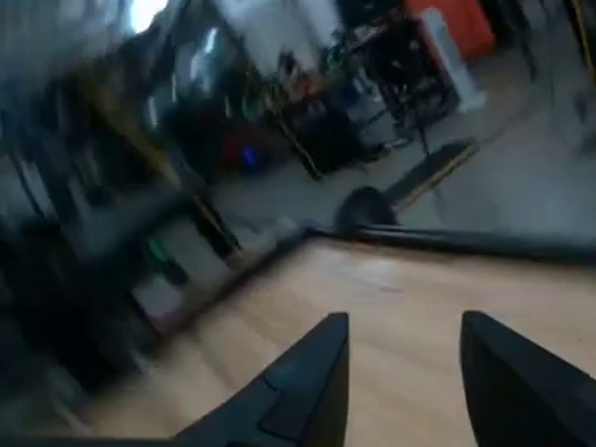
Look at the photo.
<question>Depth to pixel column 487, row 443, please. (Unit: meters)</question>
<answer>0.087 m</answer>
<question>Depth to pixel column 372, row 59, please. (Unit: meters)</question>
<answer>4.350 m</answer>
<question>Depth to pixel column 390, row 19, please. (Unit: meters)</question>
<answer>4.231 m</answer>
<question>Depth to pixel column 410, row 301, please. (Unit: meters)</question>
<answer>0.486 m</answer>
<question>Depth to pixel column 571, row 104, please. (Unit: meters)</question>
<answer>2.949 m</answer>
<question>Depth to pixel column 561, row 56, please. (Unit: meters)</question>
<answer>3.769 m</answer>
